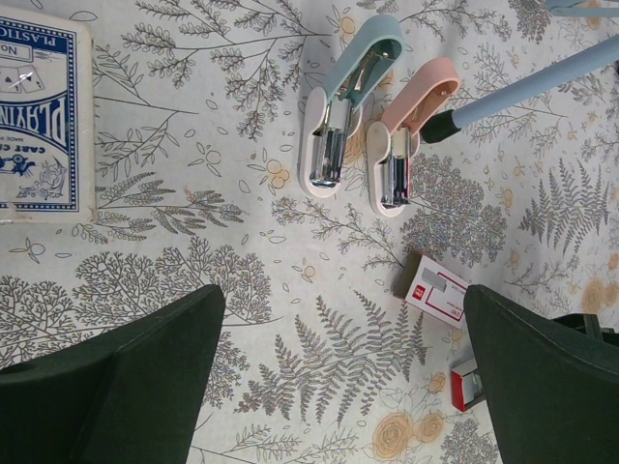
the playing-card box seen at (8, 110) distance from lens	17.3 cm
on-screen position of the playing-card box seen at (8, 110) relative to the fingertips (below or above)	Above
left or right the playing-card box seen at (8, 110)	Left
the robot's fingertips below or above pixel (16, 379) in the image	Above
